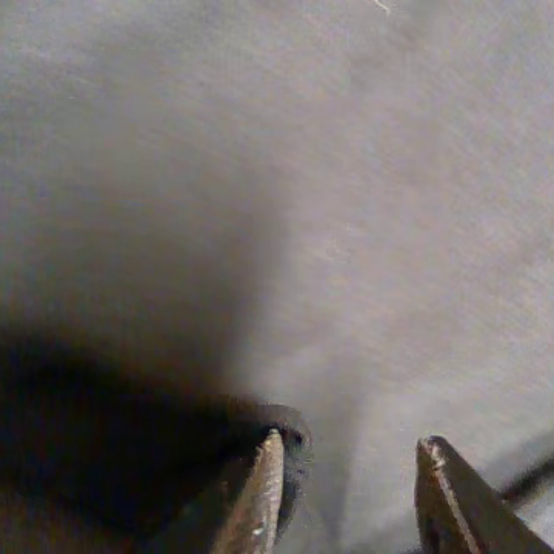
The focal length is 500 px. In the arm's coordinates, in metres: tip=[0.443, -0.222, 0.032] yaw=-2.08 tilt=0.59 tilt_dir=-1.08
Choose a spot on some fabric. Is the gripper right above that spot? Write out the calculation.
Fabric: at (417, 216)
Where the gripper would land: (299, 410)
Gap right in the picture ≈ 0.033 m
Gap up in the picture ≈ 0.053 m
Picture right, in the arm's axes = (cos(yaw), sin(yaw)) = (cos(-2.08), sin(-2.08)) = (-0.487, -0.873)
Picture up, in the arm's axes = (-sin(yaw), cos(yaw)) = (0.873, -0.487)
Move = gap right · picture right + gap up · picture up = 0.033 · (-0.487, -0.873) + 0.053 · (0.873, -0.487) = (0.030, -0.055) m
New position = tip + move = (0.443, -0.222) + (0.030, -0.055) = (0.473, -0.277) m
Distance to move = √(0.030² + (-0.055)²) = 0.063 m
Lined up (within 0.02 m)? 0.063 ≥ 0.02, so no
